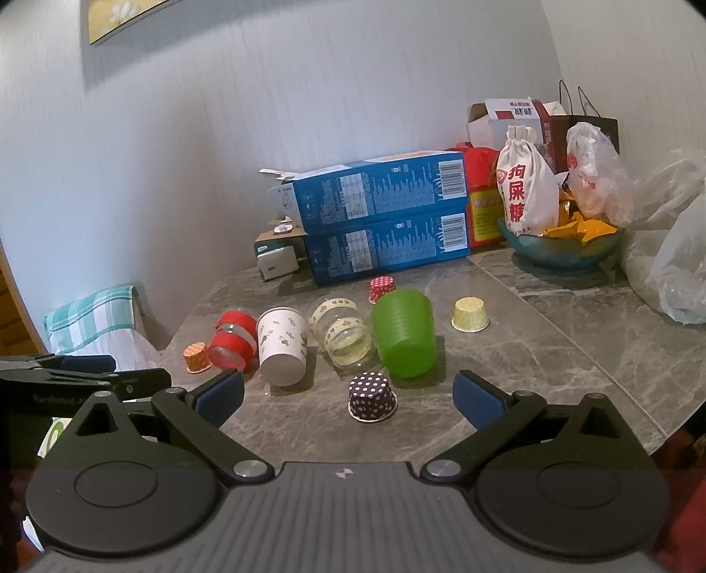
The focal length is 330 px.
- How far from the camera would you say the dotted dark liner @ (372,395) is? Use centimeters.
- About 29.5 cm
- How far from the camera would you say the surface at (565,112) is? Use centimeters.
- About 68.2 cm
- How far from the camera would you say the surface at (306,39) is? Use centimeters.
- About 63.9 cm
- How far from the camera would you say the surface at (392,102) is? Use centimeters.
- About 72.8 cm
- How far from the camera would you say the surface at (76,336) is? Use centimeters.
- About 77.0 cm
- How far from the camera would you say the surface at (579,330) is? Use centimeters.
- About 33.5 cm
